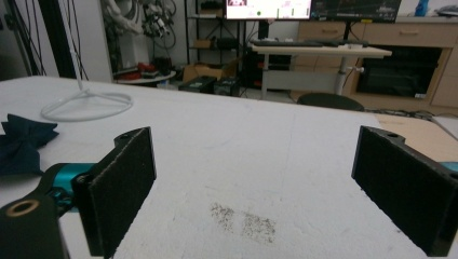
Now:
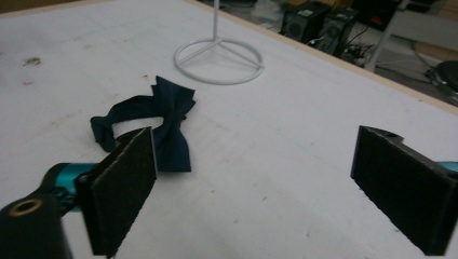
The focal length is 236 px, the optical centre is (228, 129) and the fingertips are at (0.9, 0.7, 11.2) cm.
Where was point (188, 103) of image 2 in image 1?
[46, 132]
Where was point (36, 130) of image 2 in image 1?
out of view
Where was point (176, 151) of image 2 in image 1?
[22, 160]
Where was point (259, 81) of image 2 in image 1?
[128, 112]
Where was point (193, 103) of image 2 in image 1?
[56, 134]
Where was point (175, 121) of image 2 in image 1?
[26, 141]
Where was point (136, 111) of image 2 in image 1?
out of view
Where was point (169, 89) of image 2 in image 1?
[23, 124]
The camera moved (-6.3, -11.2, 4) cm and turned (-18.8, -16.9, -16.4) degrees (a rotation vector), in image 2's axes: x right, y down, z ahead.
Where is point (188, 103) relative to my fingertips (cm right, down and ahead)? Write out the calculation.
Match in image 1: (46, 132)
Lens distortion: small
Corrected for the turn = (46, 132) rotated by (18.8, 16.9, 16.4) degrees = (145, 19)
Disparity in y = 19 − 103 = -84 px
Pixels from centre = 19 − 129 = -110 px
Depth = (focal length × move down − pixels from centre × move ahead) ÷ disparity = (236 × (-11.2) − (-110) × 4) ÷ (-84) = (-2643.2 − (-440)) ÷ (-84) = -2203.2 ÷ (-84) = 26.2 cm
Right of the camera = (x − centre x) × depth ÷ focal length = (188 − 228) × 26.2 ÷ 236 = -4.4 cm
Down from the camera = (y − centre y) × depth ÷ focal length = (103 − 129) × 26.2 ÷ 236 = -2.9 cm
From the fingertips = (right, down, depth) − fingertips = (-4.4, -2.9, 26.2) − (0.9, 0.7, 11.2) = (-5.3, -3.6, 15.0) cm
Between the fingers? no
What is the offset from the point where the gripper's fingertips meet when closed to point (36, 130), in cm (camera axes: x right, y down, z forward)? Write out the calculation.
Match in image 1: out of view, so can't triangulate
Estimated depth ≈ 23.4 cm
Right of the camera ≈ -19.4 cm
Down from the camera ≈ 0.1 cm
From the fingertips = (right, down, depth) − fingertips = (-19.4, 0.1, 23.4) − (0.9, 0.7, 11.2) = (-20.3, -0.6, 12.2) cm
Between the fingers? no
